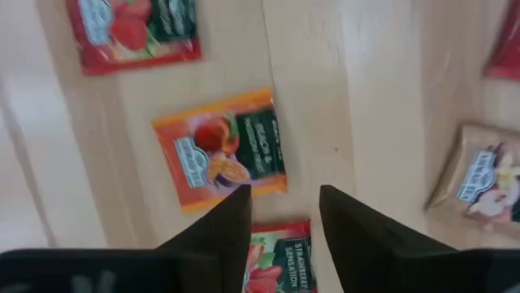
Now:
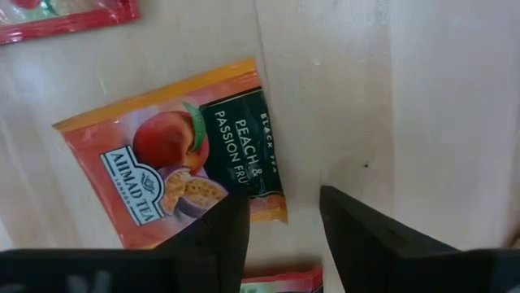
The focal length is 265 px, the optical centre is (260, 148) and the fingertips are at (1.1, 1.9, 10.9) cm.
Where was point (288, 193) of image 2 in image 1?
[288, 172]
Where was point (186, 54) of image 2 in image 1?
[227, 81]
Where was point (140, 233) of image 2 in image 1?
[192, 193]
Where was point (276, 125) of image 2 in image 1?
[282, 126]
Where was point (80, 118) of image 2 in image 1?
[163, 118]
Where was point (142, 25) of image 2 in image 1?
[202, 63]
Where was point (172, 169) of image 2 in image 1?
[215, 153]
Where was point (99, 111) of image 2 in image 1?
[175, 114]
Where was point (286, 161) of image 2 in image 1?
[287, 148]
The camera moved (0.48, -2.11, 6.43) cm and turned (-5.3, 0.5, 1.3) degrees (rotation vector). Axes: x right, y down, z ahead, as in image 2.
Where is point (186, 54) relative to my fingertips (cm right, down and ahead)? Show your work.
In image 1: (227, 81)
Lens distortion: small
Corrected for the turn = (227, 81) rotated by (5.3, -0.5, -1.3) degrees = (222, 55)
Parallax in x = 222 - 186 = 36 px
Pixels from centre = 222 - 260 = -38 px
Depth = (focal length * move right - pixels from centre * move ahead) / parallax = (265 * 0.48 - (-38) * 6.43) / 36 = (127.2 - (-244.34)) / 36 = 371.54 / 36 = 10.3 cm
Right of the camera = (x - centre x) * depth / focal length = (186 - 260) * 10.3 / 265 = -2.9 cm
Down from the camera = (y - centre y) * depth / focal length = (54 - 148) * 10.3 / 265 = -3.7 cm
Offset = (right, down, depth) - fingertips = (-2.9, -3.7, 10.3) - (1.1, 1.9, 10.9) = (-4.0, -5.6, -0.6) cm
Would the fingertips close on that exact spot? no
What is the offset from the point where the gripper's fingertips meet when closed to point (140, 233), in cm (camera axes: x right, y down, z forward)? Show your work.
In image 1: (192, 193)
Lens distortion: small
Corrected for the turn = (192, 193) rotated by (5.3, -0.5, -1.3) degrees = (191, 170)
Parallax in y = 170 - 233 = -63 px
Pixels from centre = 170 - 148 = 22 px
Depth = (focal length * move down - pixels from centre * move ahead) / parallax = (265 * (-2.11) - 22 * 6.43) / (-63) = (-559.15 - 141.46) / (-63) = -700.61 / (-63) = 11.1 cm
Right of the camera = (x - centre x) * depth / focal length = (140 - 260) * 11.1 / 265 = -5.0 cm
Down from the camera = (y - centre y) * depth / focal length = (233 - 148) * 11.1 / 265 = 3.6 cm
Offset = (right, down, depth) - fingertips = (-5.0, 3.6, 11.1) - (1.1, 1.9, 10.9) = (-6.1, 1.7, 0.2) cm
Would the fingertips close on that exact spot? no
